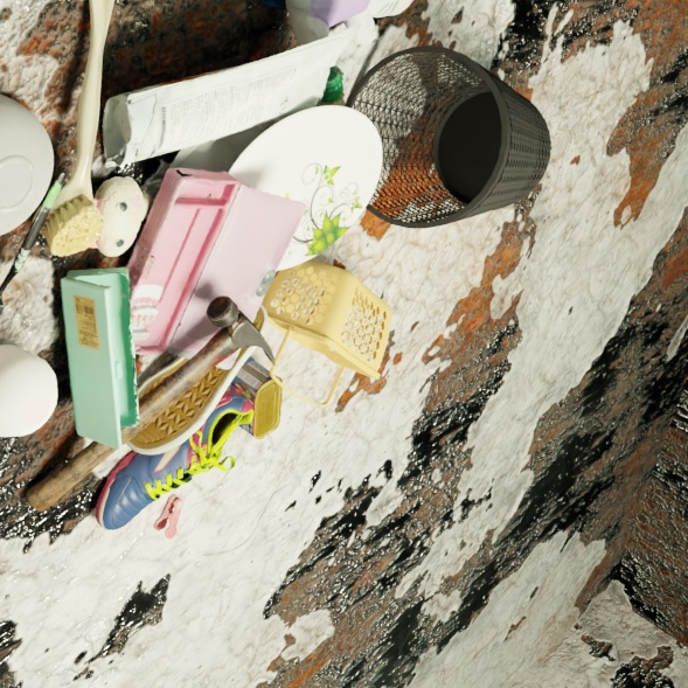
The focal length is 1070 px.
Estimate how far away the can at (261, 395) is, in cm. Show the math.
Opposite edges: (249, 358), (272, 431)
Real size ≈ 10.2 cm
Size in the image = √((272 - 249)² + (431 - 358)²) = 77 px
Distance from the camera = focal length × real size / size in the image = 1070 × 10.2 / 77 = 141.7 cm
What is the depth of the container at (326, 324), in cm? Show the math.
Opposite edges: (320, 261), (320, 405)
Real size ≈ 18.8 cm
Size in the image = 405 - 261 = 144 px
Distance from the camera = focal length × real size / size in the image = 1070 × 18.8 / 144 = 139.7 cm
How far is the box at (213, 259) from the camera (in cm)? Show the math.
Opposite edges: (226, 173), (152, 353)
Real size ≈ 21.8 cm
Size in the image = √((226 - 152)² + (353 - 173)²) = 195 px
Distance from the camera = focal length × real size / size in the image = 1070 × 21.8 / 195 = 119.6 cm
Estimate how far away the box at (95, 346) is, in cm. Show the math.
Opposite edges: (97, 268), (110, 447)
Real size ≈ 18.8 cm
Size in the image = √((110 - 97)² + (447 - 268)²) = 179 px
Distance from the camera = focal length × real size / size in the image = 1070 × 18.8 / 179 = 112.4 cm
